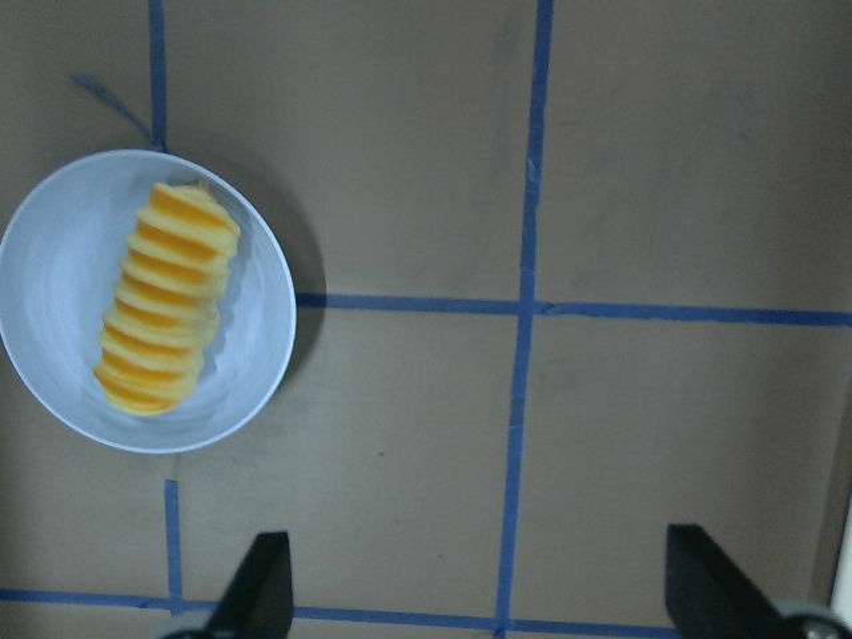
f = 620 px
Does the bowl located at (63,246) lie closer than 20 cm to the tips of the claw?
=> no
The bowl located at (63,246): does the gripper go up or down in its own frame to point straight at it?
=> up
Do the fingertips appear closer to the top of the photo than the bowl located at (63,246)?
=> no
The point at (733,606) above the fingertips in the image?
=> no
